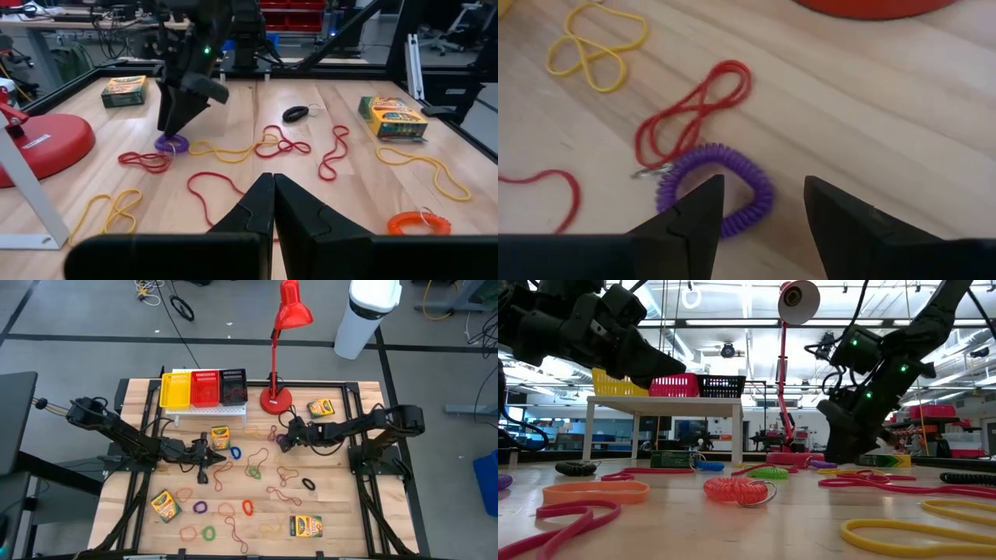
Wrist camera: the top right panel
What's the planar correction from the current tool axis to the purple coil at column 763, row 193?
Left by 0.002 m, down by 0.008 m

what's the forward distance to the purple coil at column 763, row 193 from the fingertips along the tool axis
0.006 m

